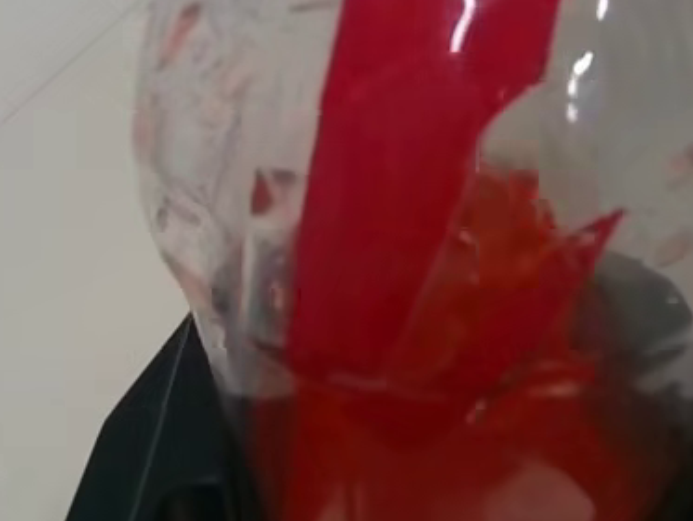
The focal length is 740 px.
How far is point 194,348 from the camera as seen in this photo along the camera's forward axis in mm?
76

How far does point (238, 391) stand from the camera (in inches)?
2.78

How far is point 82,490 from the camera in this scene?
6.4 centimetres

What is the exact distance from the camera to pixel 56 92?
280 mm

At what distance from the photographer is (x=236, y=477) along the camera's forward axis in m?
0.067

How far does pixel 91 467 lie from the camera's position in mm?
66

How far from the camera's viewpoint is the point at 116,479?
0.211 feet
